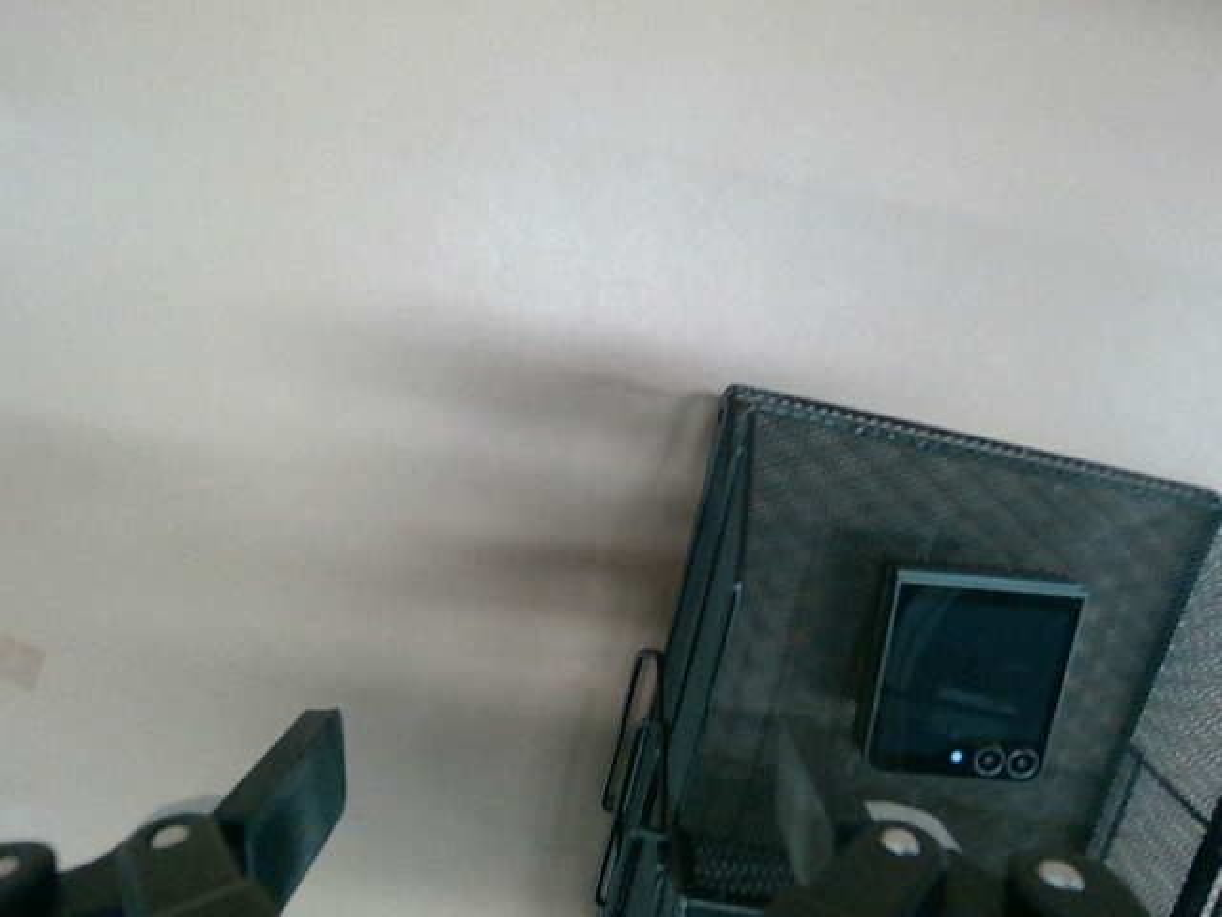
The small black phone: how wide (inches)?

2.9 in

